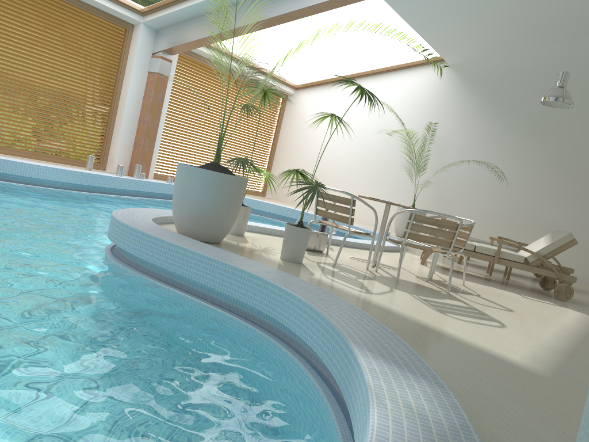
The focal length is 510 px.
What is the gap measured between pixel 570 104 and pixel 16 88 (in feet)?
30.9

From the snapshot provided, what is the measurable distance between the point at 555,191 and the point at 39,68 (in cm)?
1033

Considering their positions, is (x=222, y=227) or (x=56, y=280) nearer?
(x=56, y=280)

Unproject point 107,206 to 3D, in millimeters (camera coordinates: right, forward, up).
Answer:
(-2702, 7361, 212)

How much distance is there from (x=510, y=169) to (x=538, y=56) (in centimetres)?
247

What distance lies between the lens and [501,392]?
235 centimetres

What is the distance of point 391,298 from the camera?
3.98 m

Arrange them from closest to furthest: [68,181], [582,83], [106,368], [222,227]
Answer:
[106,368] < [222,227] < [68,181] < [582,83]

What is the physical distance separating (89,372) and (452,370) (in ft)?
5.54

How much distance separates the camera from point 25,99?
9.14 m

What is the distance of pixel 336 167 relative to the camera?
13573mm

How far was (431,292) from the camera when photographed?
4749 mm

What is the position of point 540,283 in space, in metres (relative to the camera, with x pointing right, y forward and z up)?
(3.49, 7.22, -0.88)

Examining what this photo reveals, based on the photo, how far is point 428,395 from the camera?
6.16 ft

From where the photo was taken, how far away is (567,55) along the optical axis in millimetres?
10590

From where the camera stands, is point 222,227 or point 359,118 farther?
point 359,118

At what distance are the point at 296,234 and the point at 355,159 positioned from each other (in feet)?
29.6

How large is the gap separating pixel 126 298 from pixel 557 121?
10.2m

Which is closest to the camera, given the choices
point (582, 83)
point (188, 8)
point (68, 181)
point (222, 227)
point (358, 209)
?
point (222, 227)

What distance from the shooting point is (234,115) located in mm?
13482

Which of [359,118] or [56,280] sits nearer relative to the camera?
[56,280]

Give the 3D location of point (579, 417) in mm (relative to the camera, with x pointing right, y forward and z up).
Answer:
(1260, 2255, -868)

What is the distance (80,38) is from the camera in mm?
9713
